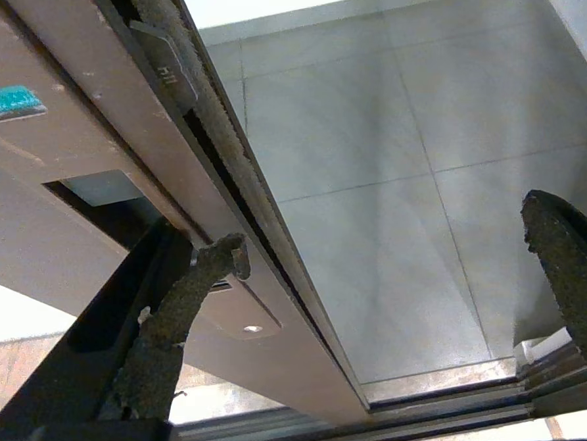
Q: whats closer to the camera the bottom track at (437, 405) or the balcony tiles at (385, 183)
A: The bottom track
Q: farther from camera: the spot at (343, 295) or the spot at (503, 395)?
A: The spot at (343, 295)
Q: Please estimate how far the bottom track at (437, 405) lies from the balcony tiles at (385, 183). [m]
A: 0.70 metres
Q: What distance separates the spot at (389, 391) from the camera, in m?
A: 1.15 metres
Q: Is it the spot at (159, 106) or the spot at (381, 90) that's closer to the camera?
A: The spot at (159, 106)
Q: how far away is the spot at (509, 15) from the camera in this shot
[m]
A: 1.60 metres
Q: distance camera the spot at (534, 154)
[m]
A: 1.36 metres
